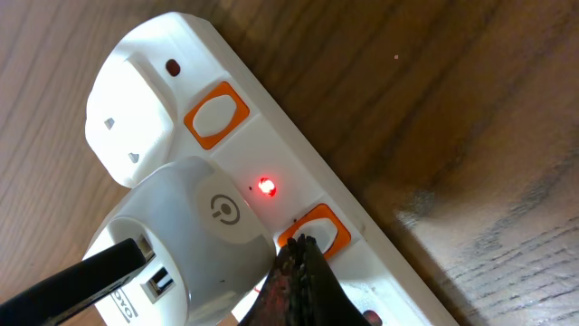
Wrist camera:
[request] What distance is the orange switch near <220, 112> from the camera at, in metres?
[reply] 0.104 m
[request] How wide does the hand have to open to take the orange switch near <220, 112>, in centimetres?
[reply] 1.5 cm
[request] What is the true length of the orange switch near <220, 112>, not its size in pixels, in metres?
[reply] 0.022 m
